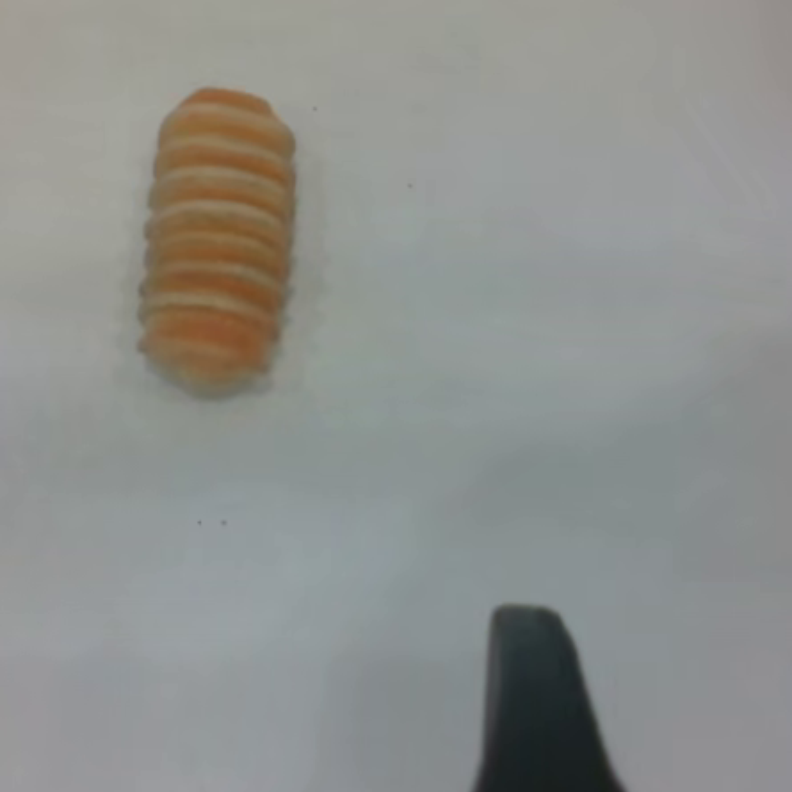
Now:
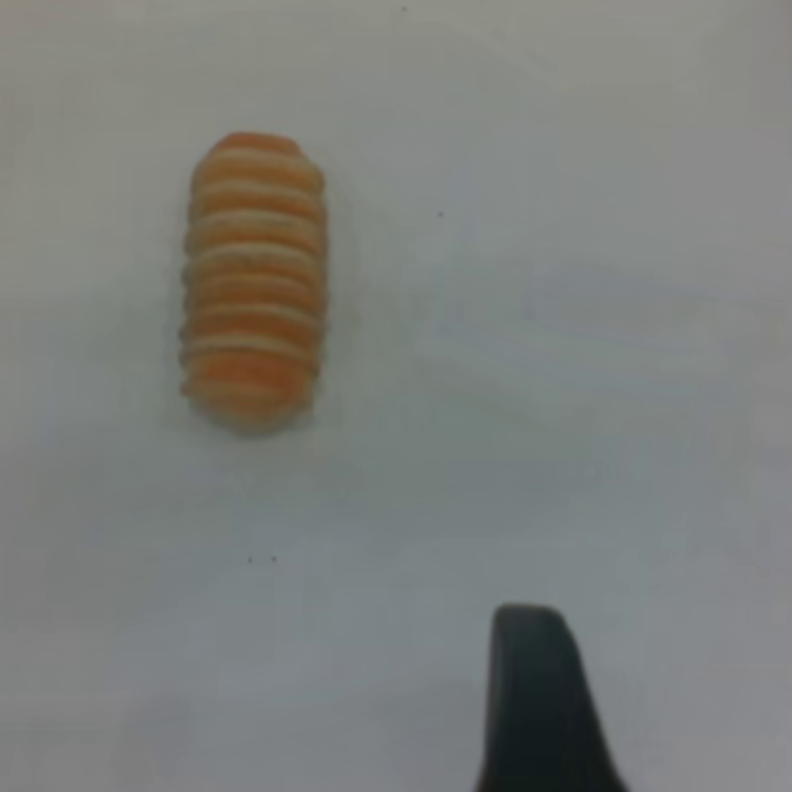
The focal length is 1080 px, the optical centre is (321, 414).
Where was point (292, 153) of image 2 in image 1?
[263, 113]
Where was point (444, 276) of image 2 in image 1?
[410, 248]
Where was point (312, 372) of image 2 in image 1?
[272, 337]
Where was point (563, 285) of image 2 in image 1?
[528, 264]
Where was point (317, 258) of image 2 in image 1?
[284, 221]
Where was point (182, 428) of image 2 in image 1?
[137, 385]
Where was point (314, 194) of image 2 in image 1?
[283, 156]
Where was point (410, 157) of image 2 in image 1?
[382, 126]
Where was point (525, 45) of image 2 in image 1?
[504, 20]
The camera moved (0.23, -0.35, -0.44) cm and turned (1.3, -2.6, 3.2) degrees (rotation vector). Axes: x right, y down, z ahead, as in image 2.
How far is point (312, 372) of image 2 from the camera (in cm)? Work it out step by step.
Match in image 1: (272, 337)
Lens distortion: small
With the camera's turn undone = (272, 337) rotated by (-1.3, 2.6, -3.2) degrees = (318, 363)
Shift in y = 363 - 372 = -9 px, too small to triangulate
Depth ≈ 45.5 cm
